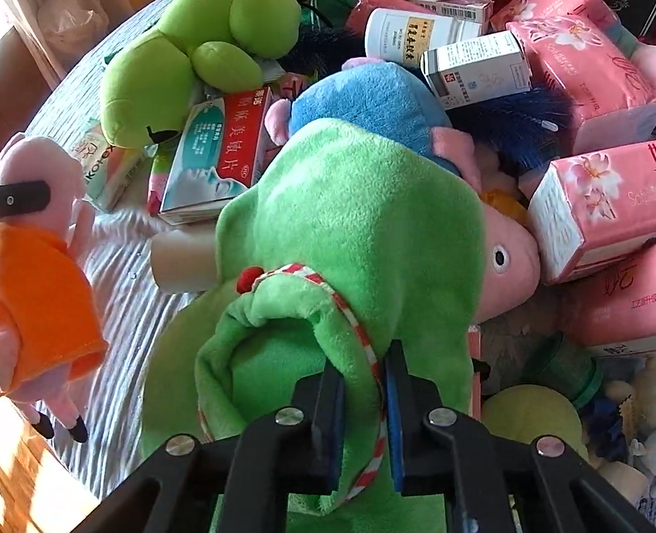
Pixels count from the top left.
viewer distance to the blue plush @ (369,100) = 18.3 cm
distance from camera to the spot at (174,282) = 21.5 cm
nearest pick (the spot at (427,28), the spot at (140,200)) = the spot at (427,28)
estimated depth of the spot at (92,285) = 24.7 cm
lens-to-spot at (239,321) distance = 14.1 cm
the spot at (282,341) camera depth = 13.0 cm
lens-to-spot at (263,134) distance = 22.3 cm
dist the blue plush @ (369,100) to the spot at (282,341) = 13.9 cm
